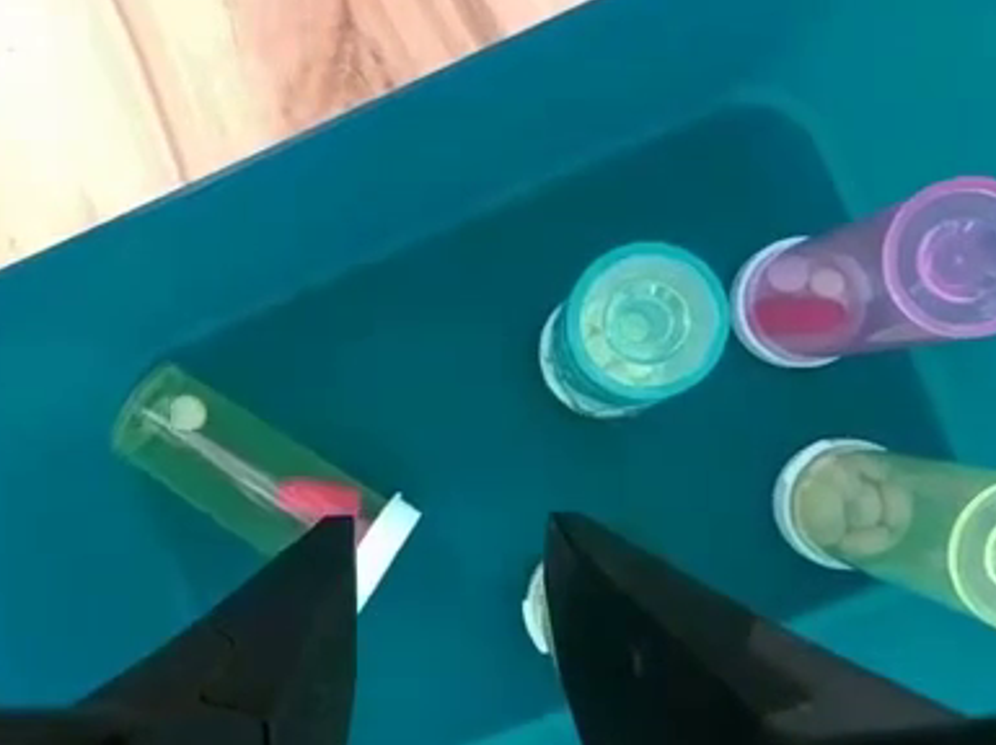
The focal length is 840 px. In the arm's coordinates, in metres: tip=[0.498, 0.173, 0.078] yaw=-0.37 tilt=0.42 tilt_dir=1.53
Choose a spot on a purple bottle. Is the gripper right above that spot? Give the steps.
Purple bottle: pixel (932, 272)
Spot straight below the gripper: (482, 511)
Error right in the image ≈ 0.064 m
Error up in the image ≈ 0.038 m
Image right, in the arm's axes = (cos(yaw), sin(yaw)) = (cos(-0.37), sin(-0.37)) = (0.932, -0.362)
Image up, in the arm's axes = (-sin(yaw), cos(yaw)) = (0.362, 0.932)
Move = error right * image right + error up * image up = 0.064 * (0.932, -0.362) + 0.038 * (0.362, 0.932) = (0.073, 0.012) m
New position = tip + move = (0.498, 0.173) + (0.073, 0.012) = (0.571, 0.185) m
Length of the move = sqrt(0.073^2 + 0.012^2) = 0.074 m
Lined up (within 0.02 m)? 0.074 >= 0.02, so no
